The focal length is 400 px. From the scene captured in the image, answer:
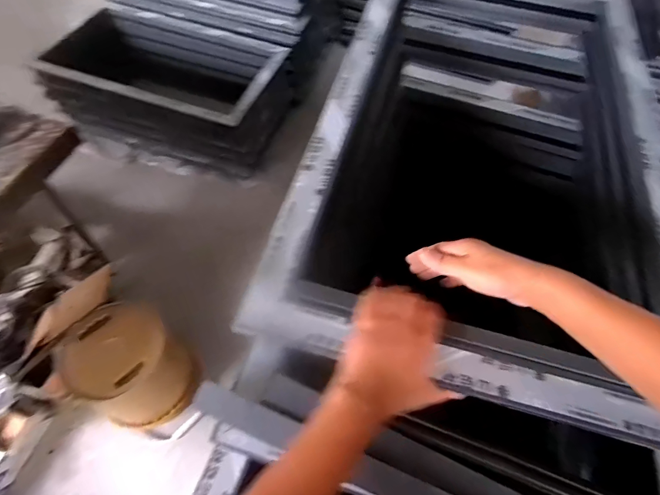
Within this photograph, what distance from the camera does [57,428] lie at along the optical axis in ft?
4.156

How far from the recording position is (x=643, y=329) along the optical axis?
13.06 inches

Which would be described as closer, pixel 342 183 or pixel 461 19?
pixel 461 19

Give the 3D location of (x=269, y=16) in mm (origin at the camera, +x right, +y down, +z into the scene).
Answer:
(-287, -1100, 1853)

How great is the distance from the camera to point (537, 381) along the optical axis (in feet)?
1.424

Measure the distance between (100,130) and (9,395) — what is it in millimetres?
1182

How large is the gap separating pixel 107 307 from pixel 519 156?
1178mm

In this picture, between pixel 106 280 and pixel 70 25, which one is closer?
pixel 106 280

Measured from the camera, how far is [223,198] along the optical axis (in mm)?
1871

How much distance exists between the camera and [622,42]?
0.792 metres

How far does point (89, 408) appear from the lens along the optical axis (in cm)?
127.8

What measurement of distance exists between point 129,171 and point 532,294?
1684mm

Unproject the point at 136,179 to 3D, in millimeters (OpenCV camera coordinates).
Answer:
(-816, -294, 1693)

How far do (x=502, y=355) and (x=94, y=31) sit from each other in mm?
2206

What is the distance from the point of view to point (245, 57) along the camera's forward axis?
200.9cm

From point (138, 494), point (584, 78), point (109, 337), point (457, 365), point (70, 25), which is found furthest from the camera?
point (70, 25)

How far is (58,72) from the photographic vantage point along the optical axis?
157.1 centimetres

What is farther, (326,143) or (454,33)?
(454,33)

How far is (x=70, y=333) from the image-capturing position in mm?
1118

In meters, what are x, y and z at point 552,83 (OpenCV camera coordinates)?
(0.517, -0.383, 0.904)

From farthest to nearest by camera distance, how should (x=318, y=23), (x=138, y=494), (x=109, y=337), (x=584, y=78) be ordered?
1. (x=318, y=23)
2. (x=138, y=494)
3. (x=109, y=337)
4. (x=584, y=78)

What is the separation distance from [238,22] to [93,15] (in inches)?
25.53

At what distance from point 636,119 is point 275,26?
1.660 metres
